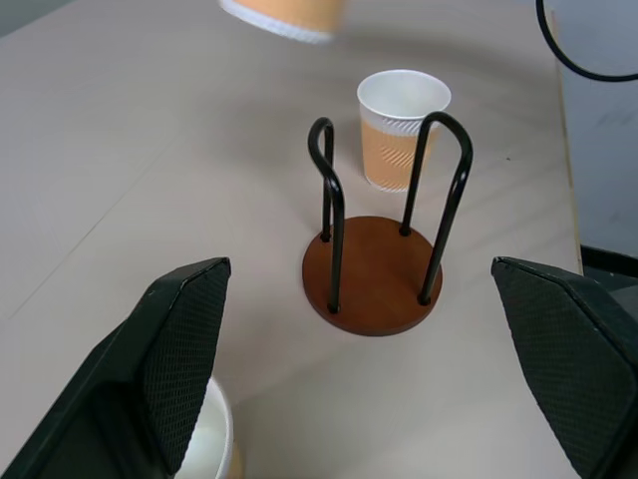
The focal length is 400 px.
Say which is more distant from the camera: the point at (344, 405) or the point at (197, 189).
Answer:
point at (197, 189)
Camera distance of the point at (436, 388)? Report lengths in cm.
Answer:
24.5
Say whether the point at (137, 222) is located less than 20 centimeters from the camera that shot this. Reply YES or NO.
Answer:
NO
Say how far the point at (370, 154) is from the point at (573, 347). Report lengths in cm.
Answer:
28.1
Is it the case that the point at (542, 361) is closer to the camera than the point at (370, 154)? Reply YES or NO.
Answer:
YES
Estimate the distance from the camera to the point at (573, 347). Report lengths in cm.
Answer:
7.1
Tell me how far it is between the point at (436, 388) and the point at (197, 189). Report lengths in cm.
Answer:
26.4
